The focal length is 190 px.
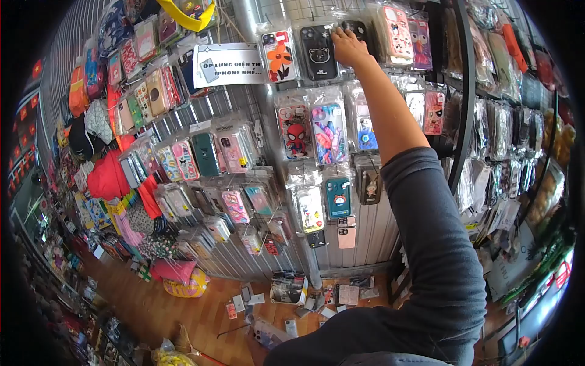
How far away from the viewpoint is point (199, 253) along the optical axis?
3.608 feet

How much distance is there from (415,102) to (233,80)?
87.5 centimetres

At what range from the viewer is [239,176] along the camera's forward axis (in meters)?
0.723

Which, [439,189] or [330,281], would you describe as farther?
[330,281]

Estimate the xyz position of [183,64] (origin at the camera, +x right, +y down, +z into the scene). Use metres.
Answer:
(-0.354, -0.383, 0.419)

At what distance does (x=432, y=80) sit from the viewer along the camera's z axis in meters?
0.449

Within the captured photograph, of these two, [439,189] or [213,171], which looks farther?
[213,171]

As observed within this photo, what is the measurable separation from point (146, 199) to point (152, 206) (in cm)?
6.5

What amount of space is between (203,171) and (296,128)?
0.388m

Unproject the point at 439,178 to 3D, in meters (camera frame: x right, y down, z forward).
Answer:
(0.182, -0.009, 0.186)

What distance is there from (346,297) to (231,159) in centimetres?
129.3

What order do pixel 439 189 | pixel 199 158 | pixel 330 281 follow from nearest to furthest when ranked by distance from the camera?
pixel 439 189
pixel 199 158
pixel 330 281

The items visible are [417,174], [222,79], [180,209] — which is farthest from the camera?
[180,209]

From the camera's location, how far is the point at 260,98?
1.844 ft

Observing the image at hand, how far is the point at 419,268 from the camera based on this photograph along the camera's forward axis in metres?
0.166

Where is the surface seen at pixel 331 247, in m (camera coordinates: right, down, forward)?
(0.227, 0.383, 1.119)

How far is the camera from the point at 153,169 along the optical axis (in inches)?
28.92

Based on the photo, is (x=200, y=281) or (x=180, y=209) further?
(x=200, y=281)

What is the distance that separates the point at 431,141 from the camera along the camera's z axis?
22.07 inches

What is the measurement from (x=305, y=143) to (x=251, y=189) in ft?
0.947

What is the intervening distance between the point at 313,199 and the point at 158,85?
25.80 inches

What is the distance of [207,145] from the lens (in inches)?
23.22

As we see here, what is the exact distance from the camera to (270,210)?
2.466 ft
